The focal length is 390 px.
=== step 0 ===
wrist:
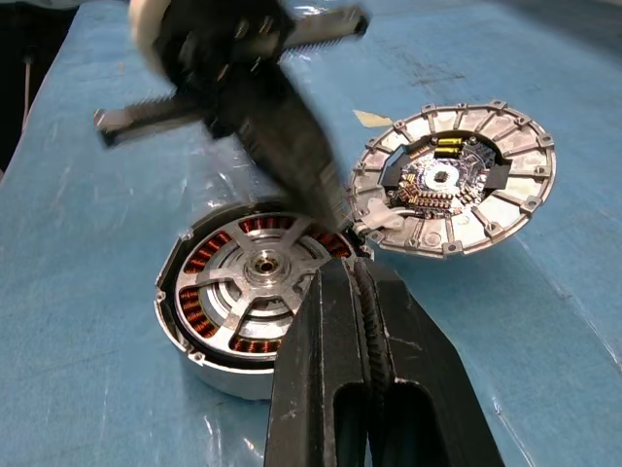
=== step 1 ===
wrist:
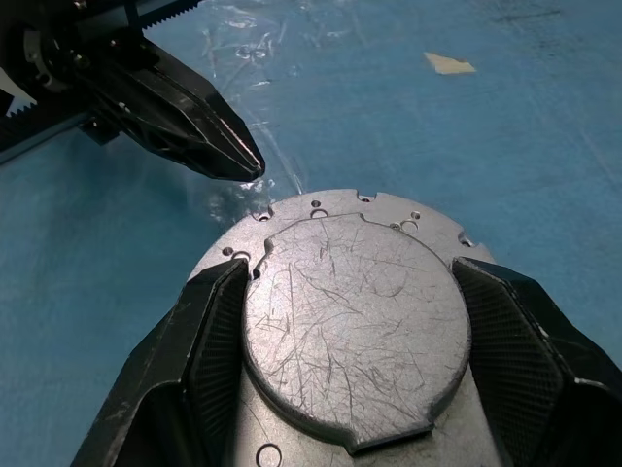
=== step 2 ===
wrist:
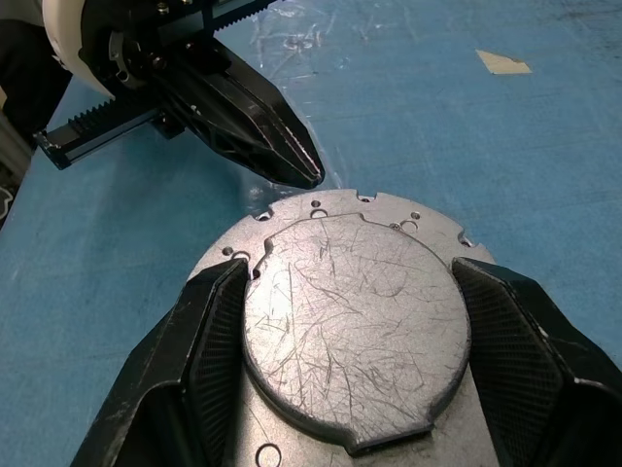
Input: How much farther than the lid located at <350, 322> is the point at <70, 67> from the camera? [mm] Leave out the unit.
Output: 64
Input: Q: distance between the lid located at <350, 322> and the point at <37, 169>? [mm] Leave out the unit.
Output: 199
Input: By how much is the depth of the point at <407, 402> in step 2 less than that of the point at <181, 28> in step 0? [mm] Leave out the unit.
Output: 68
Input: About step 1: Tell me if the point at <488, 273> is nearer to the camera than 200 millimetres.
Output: Yes
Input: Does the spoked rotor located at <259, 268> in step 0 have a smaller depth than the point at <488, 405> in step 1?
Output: No
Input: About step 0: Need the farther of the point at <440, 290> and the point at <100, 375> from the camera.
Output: point at <440, 290>
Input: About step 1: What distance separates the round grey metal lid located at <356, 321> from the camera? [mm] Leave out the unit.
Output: 86
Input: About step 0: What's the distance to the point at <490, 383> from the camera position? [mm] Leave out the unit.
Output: 160
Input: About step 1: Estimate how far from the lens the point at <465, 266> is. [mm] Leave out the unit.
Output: 94
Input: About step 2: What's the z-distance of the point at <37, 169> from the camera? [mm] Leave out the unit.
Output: 201
